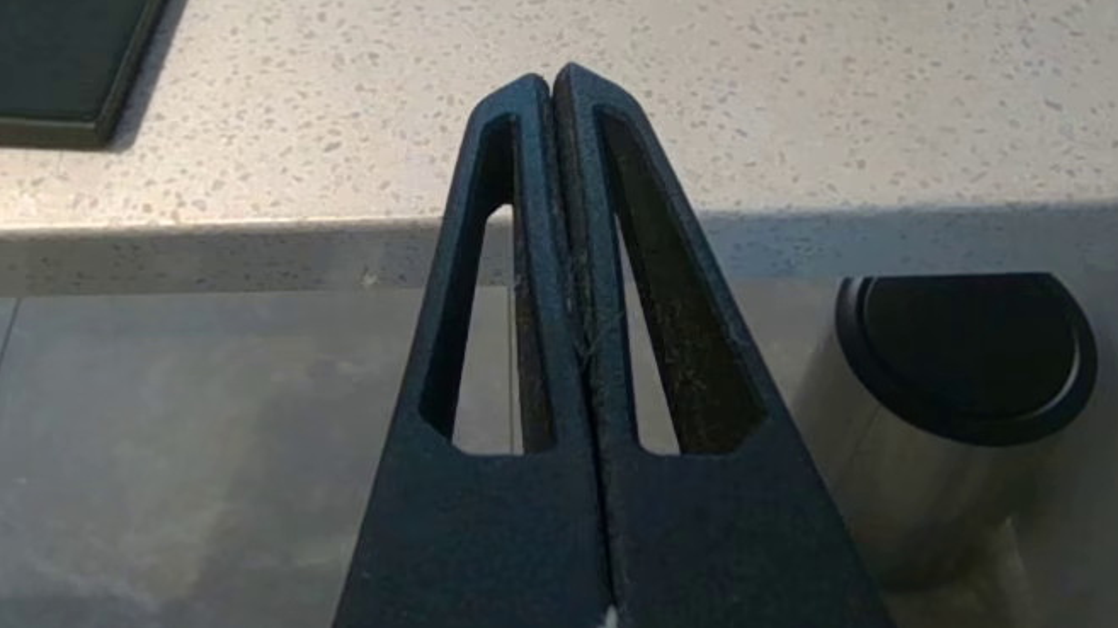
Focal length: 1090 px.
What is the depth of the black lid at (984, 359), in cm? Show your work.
Physical size ≈ 18.3 cm
Endpoints: (846, 359), (1096, 359)
Size in the image = 1096 - 846 = 250 px
Depth = focal length · physical size / size in the image = 1090 · 18.3 / 250 = 79.8 cm
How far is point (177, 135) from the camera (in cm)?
34.1
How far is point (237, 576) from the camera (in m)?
1.005
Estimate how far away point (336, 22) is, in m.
0.371
